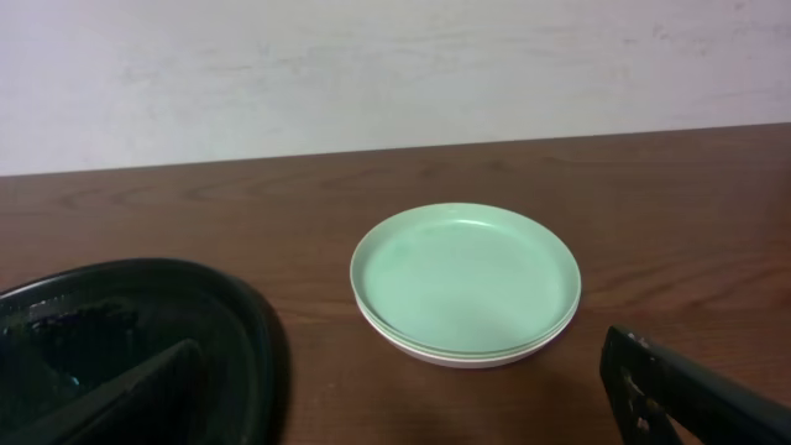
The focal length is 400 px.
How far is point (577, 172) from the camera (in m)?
0.500
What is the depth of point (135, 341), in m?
0.326
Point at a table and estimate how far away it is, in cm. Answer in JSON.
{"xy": [692, 197], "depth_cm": 43.2}
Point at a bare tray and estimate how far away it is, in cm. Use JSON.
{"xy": [236, 310], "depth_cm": 33.7}
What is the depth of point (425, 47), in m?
0.521
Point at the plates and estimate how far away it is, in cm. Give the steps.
Pixel: (466, 287)
Endpoints: (351, 285), (581, 285)
Size in the image = 581 - 351 = 230 px
Real size ≈ 18.0 cm
Distance from the camera = focal length * real size / size in the image = 400 * 18.0 / 230 = 31.3 cm
